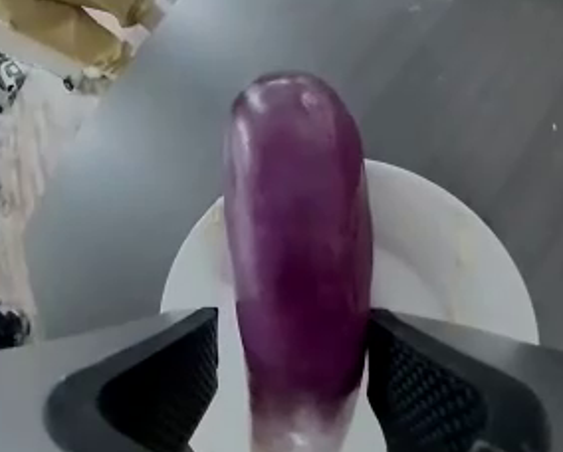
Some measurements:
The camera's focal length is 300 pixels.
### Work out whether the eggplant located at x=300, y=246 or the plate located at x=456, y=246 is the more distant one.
The plate, I'd say.

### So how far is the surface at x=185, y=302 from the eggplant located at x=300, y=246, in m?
Estimated: 0.091 metres.

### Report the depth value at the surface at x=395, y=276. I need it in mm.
Depth: 110 millimetres.

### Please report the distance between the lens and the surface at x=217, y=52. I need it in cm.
Roughly 17.0 centimetres from the viewpoint.

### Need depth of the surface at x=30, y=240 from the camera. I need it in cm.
Around 25.7 centimetres.

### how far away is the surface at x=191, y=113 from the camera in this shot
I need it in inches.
6.7 inches from the camera.

